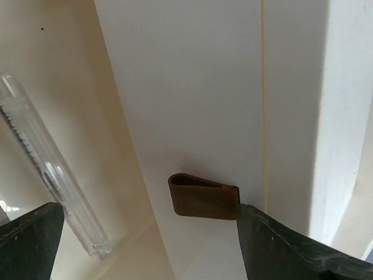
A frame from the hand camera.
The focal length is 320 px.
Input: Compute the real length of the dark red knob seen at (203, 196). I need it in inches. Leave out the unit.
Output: 1.4
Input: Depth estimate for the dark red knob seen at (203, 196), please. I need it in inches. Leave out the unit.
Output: 6.1
